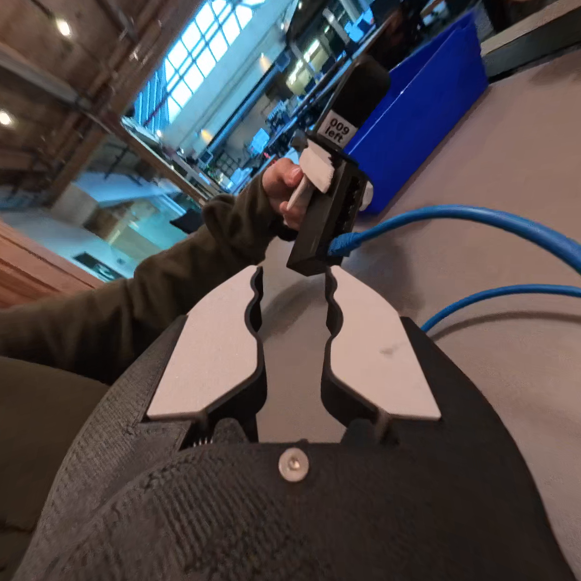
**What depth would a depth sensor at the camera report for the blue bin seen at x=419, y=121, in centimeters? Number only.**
36.8

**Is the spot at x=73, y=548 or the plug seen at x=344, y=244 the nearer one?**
spot at x=73, y=548

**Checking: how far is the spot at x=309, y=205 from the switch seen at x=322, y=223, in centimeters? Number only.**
4.4

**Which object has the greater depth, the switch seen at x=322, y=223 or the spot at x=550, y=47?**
spot at x=550, y=47

